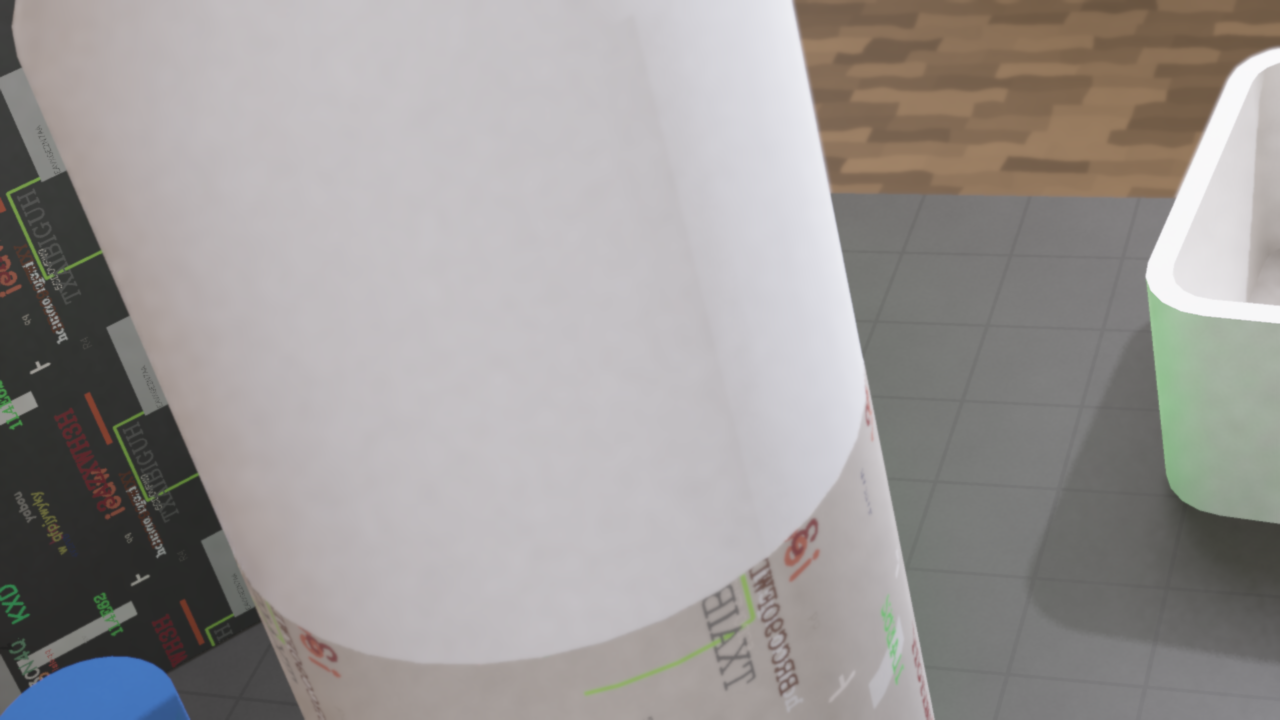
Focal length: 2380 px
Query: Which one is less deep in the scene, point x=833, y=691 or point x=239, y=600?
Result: point x=833, y=691
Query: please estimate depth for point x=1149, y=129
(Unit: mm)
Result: 1791 millimetres
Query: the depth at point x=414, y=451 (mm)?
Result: 266 millimetres
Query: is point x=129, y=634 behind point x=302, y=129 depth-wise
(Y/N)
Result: Y
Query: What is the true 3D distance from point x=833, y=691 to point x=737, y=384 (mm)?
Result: 55 millimetres
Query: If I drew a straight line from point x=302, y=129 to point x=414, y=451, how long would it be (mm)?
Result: 43 millimetres
